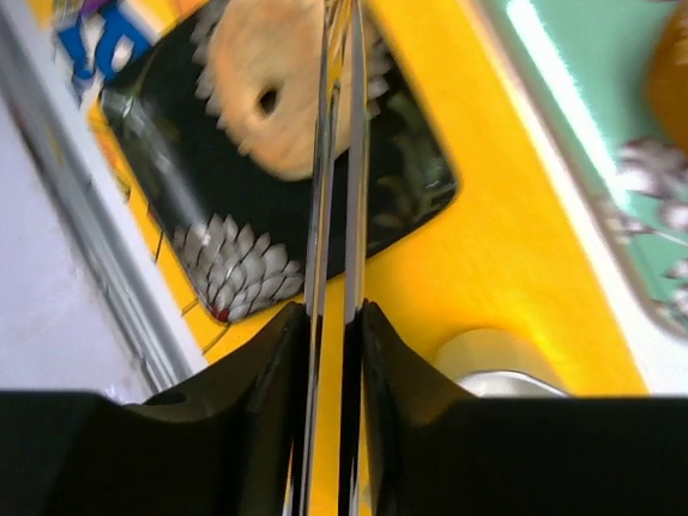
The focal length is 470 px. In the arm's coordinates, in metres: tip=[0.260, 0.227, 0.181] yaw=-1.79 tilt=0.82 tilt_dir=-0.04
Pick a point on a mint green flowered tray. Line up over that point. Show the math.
Mint green flowered tray: at (580, 34)
Spot straight below the gripper: (391, 266)
Offset right in the picture: about 0.110 m
Offset up in the picture: about 0.139 m
Picture right, in the arm's axes = (cos(yaw), sin(yaw)) = (cos(-1.79), sin(-1.79)) = (-0.217, -0.976)
Picture up, in the arm's axes = (-sin(yaw), cos(yaw)) = (0.976, -0.217)
Move = offset right * picture right + offset up * picture up = 0.110 * (-0.217, -0.976) + 0.139 * (0.976, -0.217) = (0.112, -0.138) m
New position = tip + move = (0.260, 0.227) + (0.112, -0.138) = (0.372, 0.089) m
Length of the move = sqrt(0.112^2 + (-0.138)^2) = 0.178 m
Already lined up (within 0.02 m)? 0.178 >= 0.02, so no
